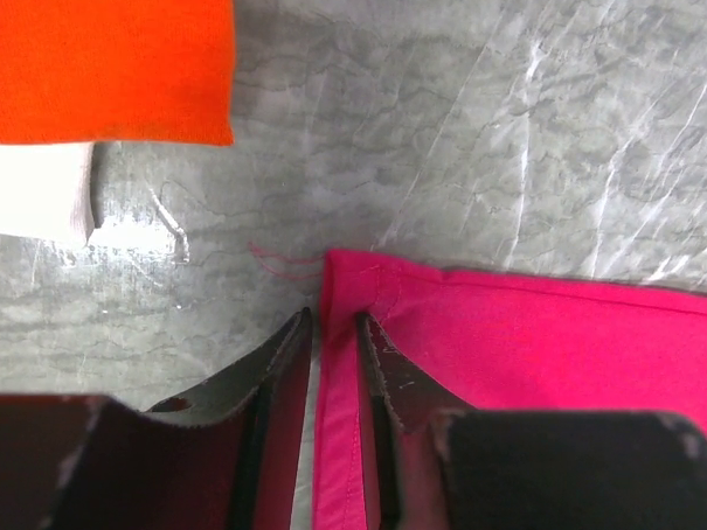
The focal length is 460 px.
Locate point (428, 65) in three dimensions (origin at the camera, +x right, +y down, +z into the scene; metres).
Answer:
(0.021, -0.055, 0.127)

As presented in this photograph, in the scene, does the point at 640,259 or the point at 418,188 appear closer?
the point at 418,188

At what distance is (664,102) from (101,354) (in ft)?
0.65

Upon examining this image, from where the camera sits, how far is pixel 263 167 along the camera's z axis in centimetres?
12.9

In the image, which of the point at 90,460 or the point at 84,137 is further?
the point at 84,137

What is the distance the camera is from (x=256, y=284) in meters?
0.14

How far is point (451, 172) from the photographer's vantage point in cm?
14.2

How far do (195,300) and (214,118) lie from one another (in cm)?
6.3

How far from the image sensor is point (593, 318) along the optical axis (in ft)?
0.58

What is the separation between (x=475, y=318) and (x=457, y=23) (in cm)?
9.5

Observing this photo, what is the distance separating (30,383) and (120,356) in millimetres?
29

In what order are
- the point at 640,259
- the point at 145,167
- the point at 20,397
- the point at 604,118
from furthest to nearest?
1. the point at 640,259
2. the point at 604,118
3. the point at 145,167
4. the point at 20,397

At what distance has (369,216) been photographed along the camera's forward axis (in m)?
0.14

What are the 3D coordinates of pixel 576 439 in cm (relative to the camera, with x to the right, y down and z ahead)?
(1.6, 1.2, 3.2)

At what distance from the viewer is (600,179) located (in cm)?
15.4

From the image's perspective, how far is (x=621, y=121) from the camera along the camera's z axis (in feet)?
0.48

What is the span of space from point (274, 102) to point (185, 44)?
3.8 cm

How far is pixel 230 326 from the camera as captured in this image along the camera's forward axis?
0.15 meters

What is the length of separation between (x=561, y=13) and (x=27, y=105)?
0.438 ft

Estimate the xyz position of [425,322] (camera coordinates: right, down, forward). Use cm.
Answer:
(2.5, 2.0, 16.0)

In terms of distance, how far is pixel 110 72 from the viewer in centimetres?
8.4

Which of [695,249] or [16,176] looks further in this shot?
[695,249]

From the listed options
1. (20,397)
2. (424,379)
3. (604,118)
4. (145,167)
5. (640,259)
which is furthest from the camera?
(640,259)
